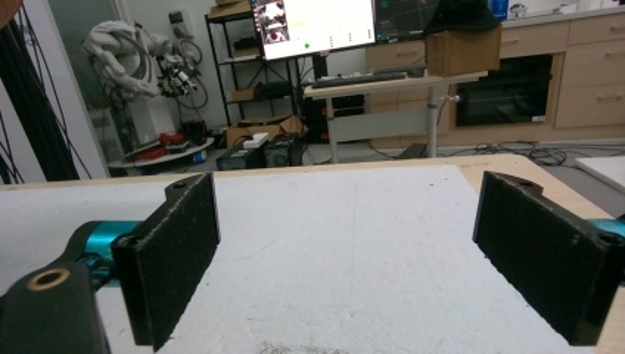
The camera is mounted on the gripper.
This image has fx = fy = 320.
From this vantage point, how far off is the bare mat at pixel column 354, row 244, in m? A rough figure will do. Roughly 0.29 m.
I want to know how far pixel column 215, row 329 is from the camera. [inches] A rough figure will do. Looks like 8 in.
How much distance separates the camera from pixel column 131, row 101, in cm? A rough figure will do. Somewhere near 285 cm.
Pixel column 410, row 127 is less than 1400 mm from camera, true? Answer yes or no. no
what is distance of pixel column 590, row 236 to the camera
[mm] The depth is 65 mm.
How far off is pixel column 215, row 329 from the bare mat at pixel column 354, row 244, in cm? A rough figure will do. Straight line: 13 cm.
